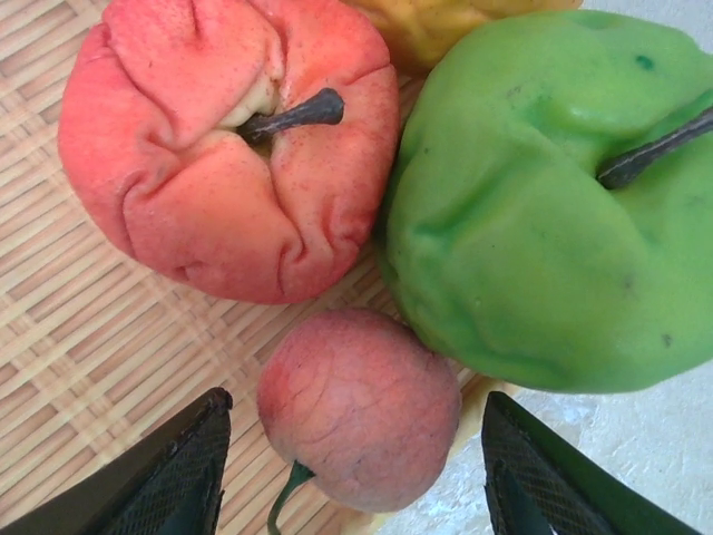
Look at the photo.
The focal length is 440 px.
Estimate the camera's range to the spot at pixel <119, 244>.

Close to 2.6 in.

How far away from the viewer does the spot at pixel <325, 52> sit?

The depth is 2.6 in.

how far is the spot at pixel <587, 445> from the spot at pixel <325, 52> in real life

Roughly 6.0 in.

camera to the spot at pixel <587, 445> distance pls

Close to 5.9 in.

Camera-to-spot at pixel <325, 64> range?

Somewhere near 2.6 in.

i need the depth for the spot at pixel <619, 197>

Approximately 2.5 in.

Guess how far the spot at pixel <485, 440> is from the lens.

Its depth is about 3.8 in.

